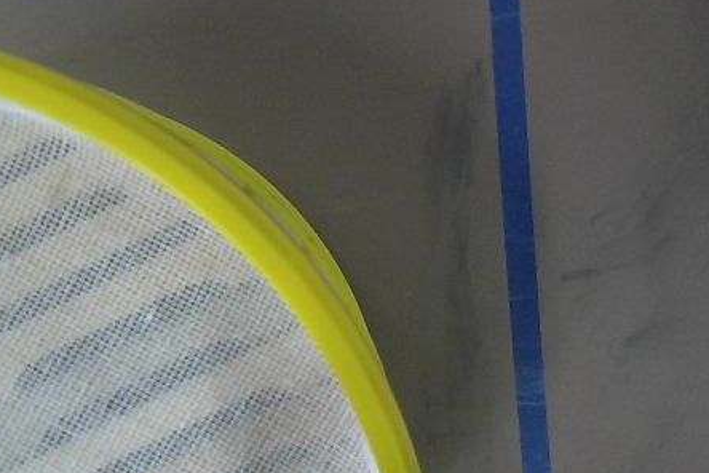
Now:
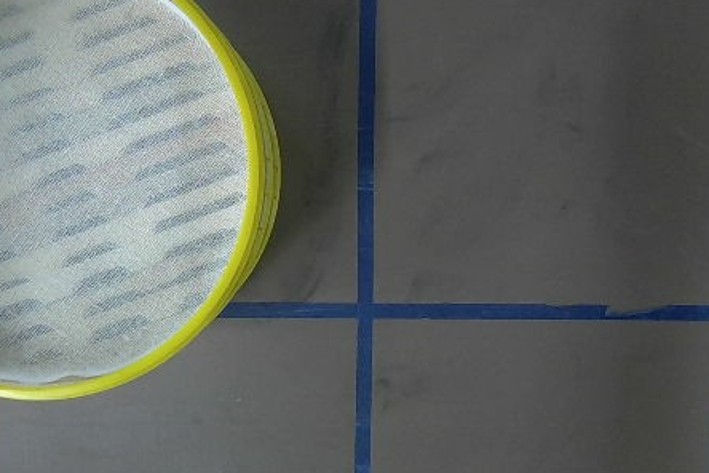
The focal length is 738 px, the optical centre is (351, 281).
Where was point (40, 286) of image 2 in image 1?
out of view
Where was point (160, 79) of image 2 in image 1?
[148, 323]
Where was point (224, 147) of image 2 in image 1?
[308, 457]
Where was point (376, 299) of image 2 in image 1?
out of view
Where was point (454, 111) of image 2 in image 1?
[678, 249]
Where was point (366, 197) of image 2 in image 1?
[534, 417]
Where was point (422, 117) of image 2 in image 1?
[622, 266]
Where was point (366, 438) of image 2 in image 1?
out of view
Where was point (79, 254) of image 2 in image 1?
out of view
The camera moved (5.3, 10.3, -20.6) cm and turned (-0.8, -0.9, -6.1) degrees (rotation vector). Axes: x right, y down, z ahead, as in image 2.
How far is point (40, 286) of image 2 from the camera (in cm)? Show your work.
Match in image 1: out of view, so can't triangulate
Estimated depth ≈ 37.6 cm
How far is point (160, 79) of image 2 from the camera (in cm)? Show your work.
Match in image 1: (148, 323)
Lens distortion: small
Without the rotation = (148, 323) rotated by (0.8, 0.9, 6.1) degrees = (158, 291)
Shift in y = 291 - 79 = 212 px
Pixels from centre = 291 - 281 = 10 px
Depth = (focal length * move down - pixels from centre * move ahead) / shift = (738 * 10.3 - 10 * (-20.6)) / 212 = (7601.4 - (-206)) / 212 = 7807.4 / 212 = 36.8 cm
